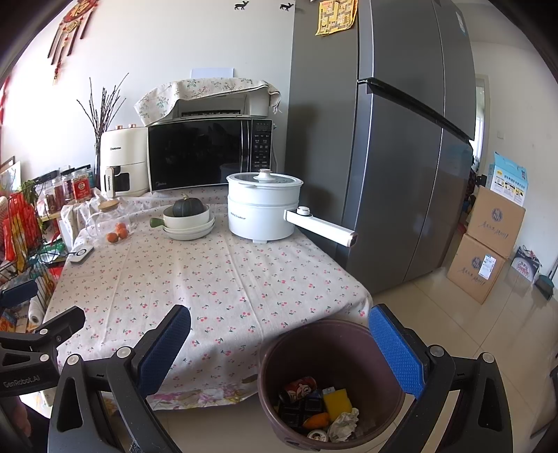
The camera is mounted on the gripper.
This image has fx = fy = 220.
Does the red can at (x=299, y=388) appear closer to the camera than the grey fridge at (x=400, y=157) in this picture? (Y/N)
Y
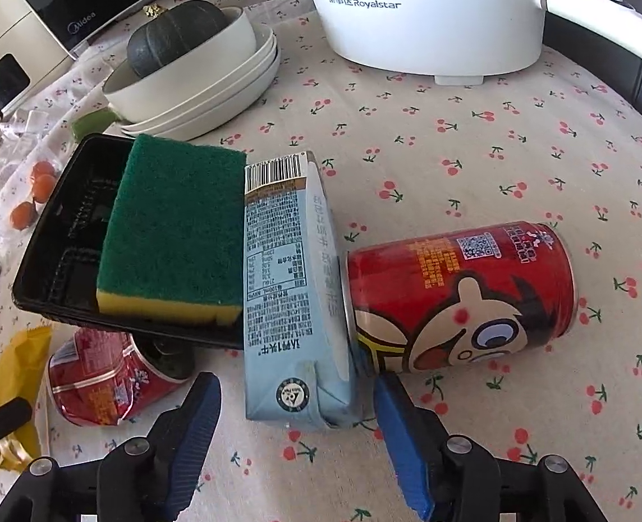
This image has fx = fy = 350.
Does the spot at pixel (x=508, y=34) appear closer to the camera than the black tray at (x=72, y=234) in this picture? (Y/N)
N
